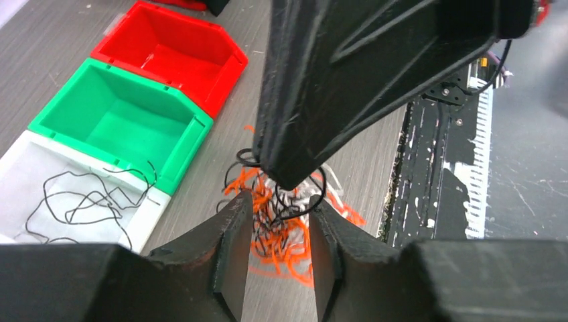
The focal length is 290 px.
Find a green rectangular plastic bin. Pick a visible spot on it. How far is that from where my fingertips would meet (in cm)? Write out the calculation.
Where the fingertips would meet: at (279, 197), depth ≈ 14.9 cm
Green rectangular plastic bin: at (124, 119), depth ≈ 44.0 cm
Forward = object depth - fingertip depth = 44.0 - 14.9 = 29.1 cm
Right of the fingertips ≈ -24.0 cm
Down from the fingertips ≈ -8.5 cm
Distance = sqrt(forward^2 + right^2 + down^2) = sqrt(29.1^2 + (-24.0)^2 + (-8.5)^2) = 38.7 cm
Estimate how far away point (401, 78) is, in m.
0.09
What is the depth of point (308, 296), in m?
0.36
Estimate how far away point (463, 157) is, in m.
0.44
